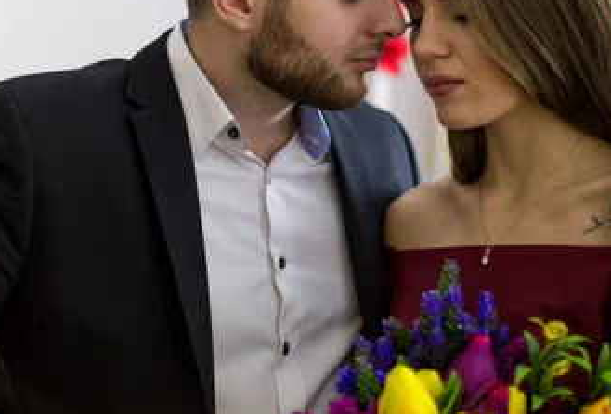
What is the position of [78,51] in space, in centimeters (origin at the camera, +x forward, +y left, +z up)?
(373, 66, 46)

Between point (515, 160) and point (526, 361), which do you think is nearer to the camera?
point (526, 361)

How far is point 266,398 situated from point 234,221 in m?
0.29

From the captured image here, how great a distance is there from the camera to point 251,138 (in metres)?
2.17

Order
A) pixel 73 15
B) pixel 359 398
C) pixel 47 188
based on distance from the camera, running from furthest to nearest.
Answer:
pixel 73 15 → pixel 47 188 → pixel 359 398

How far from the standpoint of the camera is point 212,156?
6.92 ft

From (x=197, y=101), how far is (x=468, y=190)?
494 mm

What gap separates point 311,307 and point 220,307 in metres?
0.16

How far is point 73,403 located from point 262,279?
0.35 m

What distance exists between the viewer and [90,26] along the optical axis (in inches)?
147

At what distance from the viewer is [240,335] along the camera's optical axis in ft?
6.67

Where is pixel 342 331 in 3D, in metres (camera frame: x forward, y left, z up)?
(2.15, -0.06, -0.21)

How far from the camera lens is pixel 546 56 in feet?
6.34

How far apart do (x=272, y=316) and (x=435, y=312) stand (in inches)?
21.9

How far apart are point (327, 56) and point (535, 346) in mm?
749

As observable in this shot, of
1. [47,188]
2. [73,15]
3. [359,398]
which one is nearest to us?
[359,398]

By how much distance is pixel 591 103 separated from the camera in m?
1.98

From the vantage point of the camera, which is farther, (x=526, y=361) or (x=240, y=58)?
(x=240, y=58)

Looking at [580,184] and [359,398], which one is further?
[580,184]

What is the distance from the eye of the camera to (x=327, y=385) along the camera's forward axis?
2101mm

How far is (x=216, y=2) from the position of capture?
2.13 metres

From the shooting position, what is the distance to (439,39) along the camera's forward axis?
1971 millimetres

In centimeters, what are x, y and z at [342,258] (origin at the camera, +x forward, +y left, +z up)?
(218, -6, -9)
